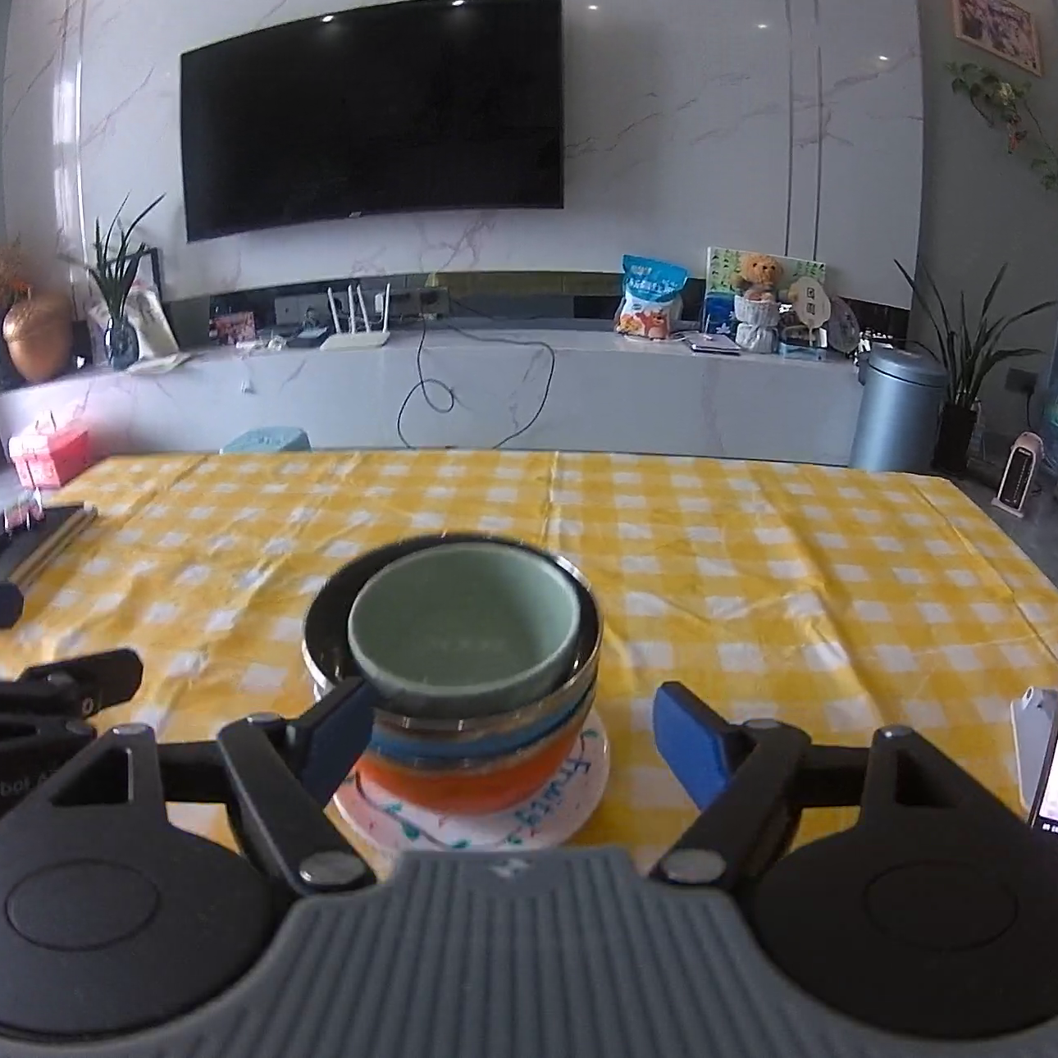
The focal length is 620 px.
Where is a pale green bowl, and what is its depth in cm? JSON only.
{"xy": [462, 630], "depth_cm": 28.8}
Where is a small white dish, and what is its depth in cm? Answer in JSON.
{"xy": [394, 826], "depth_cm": 26.8}
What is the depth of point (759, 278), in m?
1.57
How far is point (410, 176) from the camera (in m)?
1.50
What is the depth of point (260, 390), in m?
1.69
